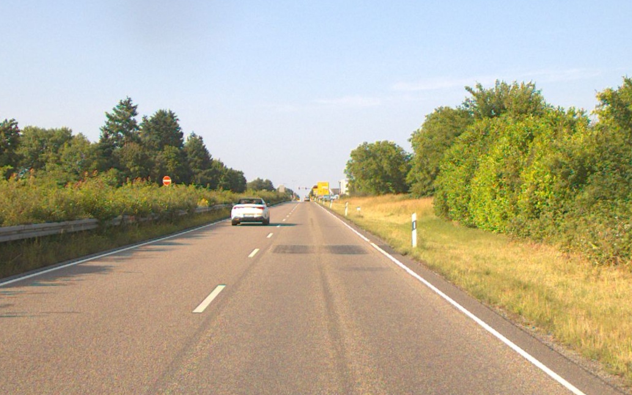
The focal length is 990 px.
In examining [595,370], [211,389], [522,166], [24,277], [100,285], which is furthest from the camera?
[522,166]

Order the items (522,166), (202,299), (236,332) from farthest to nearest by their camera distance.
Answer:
(522,166) → (202,299) → (236,332)

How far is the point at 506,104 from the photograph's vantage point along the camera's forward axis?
5172 cm

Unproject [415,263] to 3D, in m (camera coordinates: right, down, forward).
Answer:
(2.31, 1.47, 22.92)

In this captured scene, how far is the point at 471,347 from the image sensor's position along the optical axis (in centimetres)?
1030

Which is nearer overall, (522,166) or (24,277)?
(24,277)

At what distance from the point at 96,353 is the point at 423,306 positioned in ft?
18.9

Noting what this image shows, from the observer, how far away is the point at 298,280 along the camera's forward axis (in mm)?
18007

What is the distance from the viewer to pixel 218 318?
1250 cm

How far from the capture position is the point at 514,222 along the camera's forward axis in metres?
32.5

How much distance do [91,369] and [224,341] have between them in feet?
7.03

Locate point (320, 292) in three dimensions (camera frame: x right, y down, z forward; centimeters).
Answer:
(7, 146, 1592)

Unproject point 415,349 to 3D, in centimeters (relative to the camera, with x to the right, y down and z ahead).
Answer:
(101, 146, 999)

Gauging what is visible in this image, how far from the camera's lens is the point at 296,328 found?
38.1 feet

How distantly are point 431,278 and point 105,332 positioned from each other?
9054 millimetres

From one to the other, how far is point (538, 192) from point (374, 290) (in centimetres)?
1655

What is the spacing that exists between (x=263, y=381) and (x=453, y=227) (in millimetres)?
37639

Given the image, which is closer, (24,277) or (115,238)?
(24,277)

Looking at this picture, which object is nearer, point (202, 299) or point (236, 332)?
point (236, 332)

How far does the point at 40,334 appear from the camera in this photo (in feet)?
35.7

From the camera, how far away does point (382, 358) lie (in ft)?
31.1

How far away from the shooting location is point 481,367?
9.08m

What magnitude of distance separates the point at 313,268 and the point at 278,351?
1151cm
